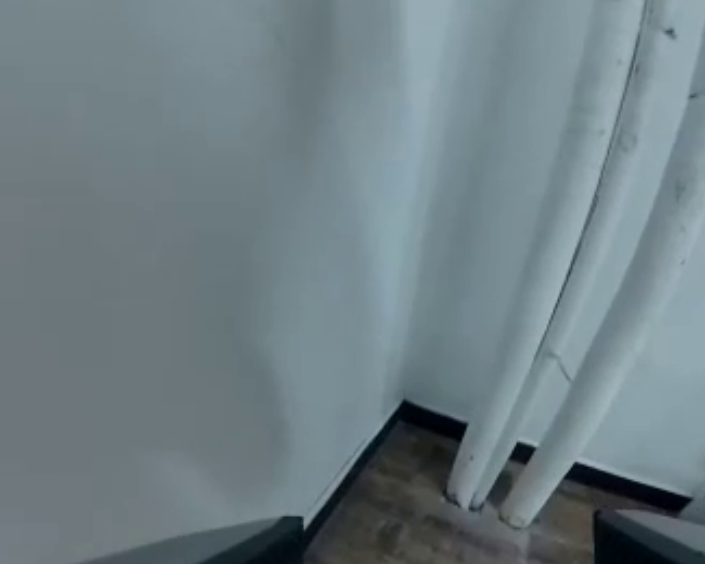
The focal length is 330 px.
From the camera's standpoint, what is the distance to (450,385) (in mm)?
856

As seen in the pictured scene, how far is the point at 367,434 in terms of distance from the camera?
0.774 metres

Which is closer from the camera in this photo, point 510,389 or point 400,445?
point 510,389

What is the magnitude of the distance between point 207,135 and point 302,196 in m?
0.141

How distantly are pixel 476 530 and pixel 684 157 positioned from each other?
0.882 m

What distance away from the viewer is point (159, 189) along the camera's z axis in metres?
0.250

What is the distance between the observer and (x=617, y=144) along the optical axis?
388 mm

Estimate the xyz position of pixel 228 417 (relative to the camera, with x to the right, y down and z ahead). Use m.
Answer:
(-0.150, 0.150, 0.362)

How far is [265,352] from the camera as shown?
40.4 centimetres

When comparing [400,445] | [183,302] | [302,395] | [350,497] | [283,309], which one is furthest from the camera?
[400,445]

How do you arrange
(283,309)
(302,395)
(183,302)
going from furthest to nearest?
1. (302,395)
2. (283,309)
3. (183,302)

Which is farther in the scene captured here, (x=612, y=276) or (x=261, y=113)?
(x=612, y=276)

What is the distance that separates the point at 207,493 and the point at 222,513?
0.056 metres

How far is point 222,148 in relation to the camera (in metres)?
0.288

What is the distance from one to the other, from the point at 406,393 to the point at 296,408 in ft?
1.745

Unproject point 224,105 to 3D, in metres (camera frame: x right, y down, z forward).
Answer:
(-0.111, -0.151, 0.276)

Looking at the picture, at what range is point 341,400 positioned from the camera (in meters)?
0.615

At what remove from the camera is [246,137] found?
30.6 cm

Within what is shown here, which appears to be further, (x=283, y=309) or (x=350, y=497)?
(x=350, y=497)

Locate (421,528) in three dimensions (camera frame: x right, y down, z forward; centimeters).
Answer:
(13.8, 57.5, 61.3)

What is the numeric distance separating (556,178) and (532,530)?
0.807 metres

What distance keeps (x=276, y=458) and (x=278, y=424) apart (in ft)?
0.207

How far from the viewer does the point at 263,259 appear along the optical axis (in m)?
0.369
